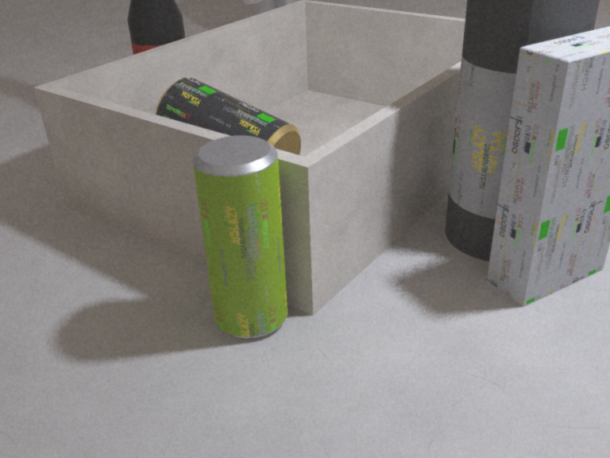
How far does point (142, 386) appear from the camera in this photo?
1.330 feet

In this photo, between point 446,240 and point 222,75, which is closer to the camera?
point 446,240

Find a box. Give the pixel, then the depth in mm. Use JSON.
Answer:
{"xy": [558, 166], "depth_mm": 406}

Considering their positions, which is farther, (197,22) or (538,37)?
(197,22)

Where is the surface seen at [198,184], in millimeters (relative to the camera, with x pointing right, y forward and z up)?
(-65, 385, 28)

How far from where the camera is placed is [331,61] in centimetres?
82.6

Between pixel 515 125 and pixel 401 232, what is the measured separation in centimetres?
16.0

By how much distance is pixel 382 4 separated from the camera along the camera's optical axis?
1.321m

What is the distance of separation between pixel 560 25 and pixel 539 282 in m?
0.177

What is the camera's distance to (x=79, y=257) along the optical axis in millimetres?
537

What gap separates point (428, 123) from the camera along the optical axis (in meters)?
0.527

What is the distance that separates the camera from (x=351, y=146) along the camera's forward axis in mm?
434

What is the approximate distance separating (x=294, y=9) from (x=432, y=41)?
0.185 m

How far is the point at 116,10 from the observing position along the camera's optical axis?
136.3 cm

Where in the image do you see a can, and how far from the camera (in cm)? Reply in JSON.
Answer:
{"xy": [242, 234], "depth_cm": 39.1}

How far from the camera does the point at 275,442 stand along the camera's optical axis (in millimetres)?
364

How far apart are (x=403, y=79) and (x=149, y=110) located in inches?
12.34

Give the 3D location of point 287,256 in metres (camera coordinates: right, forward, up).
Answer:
(-0.012, 0.447, -0.019)

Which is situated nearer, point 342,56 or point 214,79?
point 214,79
